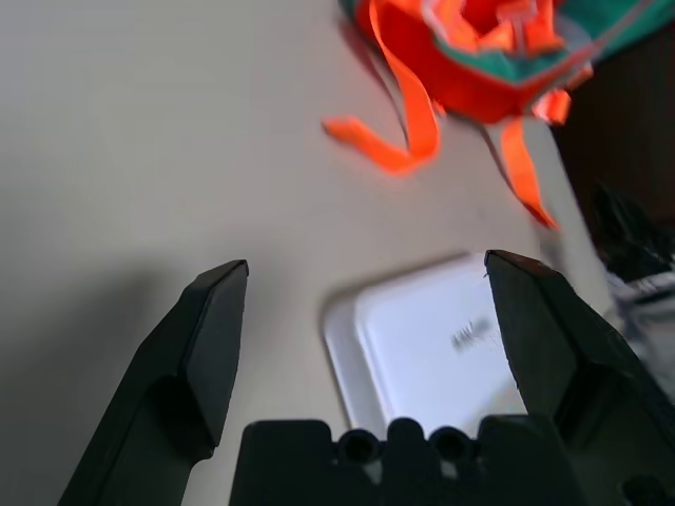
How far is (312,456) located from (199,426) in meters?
0.033

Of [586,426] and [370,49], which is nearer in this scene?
[586,426]

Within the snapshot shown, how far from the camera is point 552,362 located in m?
0.084

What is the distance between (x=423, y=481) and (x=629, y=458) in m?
0.036

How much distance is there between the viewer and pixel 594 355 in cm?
7.4

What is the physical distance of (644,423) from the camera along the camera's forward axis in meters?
0.064

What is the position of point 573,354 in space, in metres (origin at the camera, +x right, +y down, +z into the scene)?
(0.043, 0.018, 0.076)

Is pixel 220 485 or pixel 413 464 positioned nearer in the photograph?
pixel 413 464

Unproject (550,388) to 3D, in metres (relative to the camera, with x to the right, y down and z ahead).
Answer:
(0.043, 0.027, 0.084)

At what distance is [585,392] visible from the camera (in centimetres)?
7.5

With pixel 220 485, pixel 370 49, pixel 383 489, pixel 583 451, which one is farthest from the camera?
pixel 370 49

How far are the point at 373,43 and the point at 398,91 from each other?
0.040m

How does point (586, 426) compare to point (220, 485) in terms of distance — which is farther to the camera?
point (220, 485)

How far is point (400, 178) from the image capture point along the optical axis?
0.296 metres

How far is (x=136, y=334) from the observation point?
0.448 ft

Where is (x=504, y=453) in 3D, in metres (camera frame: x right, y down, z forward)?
(0.024, 0.029, 0.060)

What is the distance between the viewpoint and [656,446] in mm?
62

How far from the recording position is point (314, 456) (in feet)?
0.204

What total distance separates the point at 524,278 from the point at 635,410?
1.53 inches

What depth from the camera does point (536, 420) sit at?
0.213 ft

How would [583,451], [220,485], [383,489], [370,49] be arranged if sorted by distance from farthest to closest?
[370,49]
[220,485]
[583,451]
[383,489]

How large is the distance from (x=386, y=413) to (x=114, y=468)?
155 mm
